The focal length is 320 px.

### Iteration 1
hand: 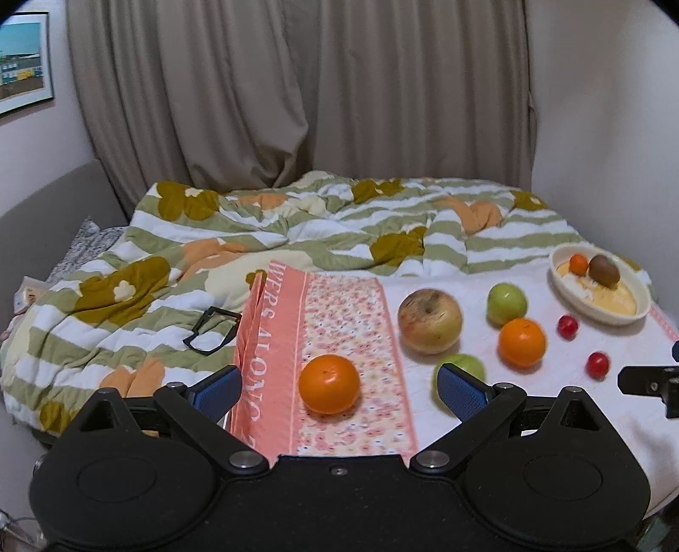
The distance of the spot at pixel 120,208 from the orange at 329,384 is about 159.0 cm.
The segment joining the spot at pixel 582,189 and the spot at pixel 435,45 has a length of 88.3 cm.
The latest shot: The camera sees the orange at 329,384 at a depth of 27.7 cm.

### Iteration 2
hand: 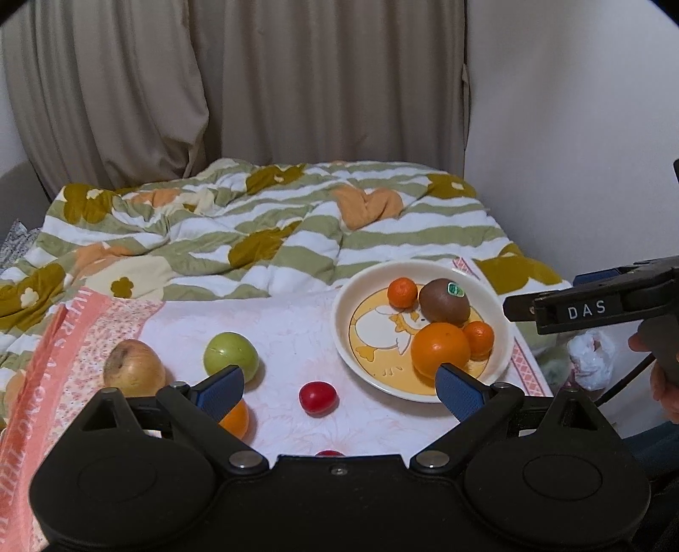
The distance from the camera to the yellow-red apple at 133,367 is 25.4 cm.
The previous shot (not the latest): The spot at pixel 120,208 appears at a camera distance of 129.1 cm.
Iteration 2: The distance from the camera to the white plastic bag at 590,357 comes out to 60.0 cm.
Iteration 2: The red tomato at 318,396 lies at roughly 27.7 cm from the camera.
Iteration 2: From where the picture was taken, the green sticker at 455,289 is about 33.7 cm away.
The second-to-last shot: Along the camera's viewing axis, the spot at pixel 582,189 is 95.0 cm out.
